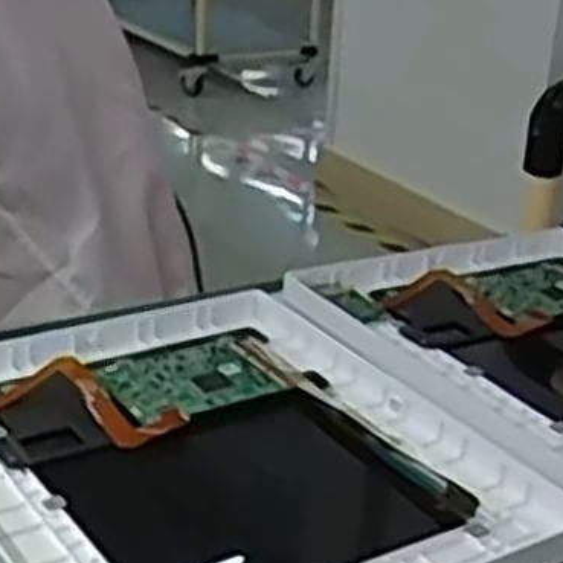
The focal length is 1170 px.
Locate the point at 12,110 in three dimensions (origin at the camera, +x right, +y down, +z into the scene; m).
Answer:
(-0.182, -0.114, 0.808)

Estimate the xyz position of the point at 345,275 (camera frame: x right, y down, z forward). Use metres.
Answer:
(0.044, -0.004, 0.812)

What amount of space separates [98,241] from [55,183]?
0.189ft

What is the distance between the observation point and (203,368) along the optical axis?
26.33 inches

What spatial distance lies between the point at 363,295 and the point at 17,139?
25.9cm

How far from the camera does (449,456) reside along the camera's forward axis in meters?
0.609

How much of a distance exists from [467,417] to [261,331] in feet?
0.527

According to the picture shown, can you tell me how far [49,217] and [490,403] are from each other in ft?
1.178

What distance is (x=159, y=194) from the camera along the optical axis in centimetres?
97.2

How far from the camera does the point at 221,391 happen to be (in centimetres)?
64.5

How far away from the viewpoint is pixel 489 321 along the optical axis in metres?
0.762

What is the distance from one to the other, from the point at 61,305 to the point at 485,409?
356 mm

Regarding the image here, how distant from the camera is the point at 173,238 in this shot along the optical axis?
99.6 centimetres

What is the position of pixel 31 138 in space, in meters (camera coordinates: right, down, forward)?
(-0.172, -0.097, 0.820)

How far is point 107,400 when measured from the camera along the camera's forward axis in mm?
621

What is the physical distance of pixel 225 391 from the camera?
645mm

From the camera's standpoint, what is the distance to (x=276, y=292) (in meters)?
0.787

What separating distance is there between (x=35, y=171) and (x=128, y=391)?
0.246 meters
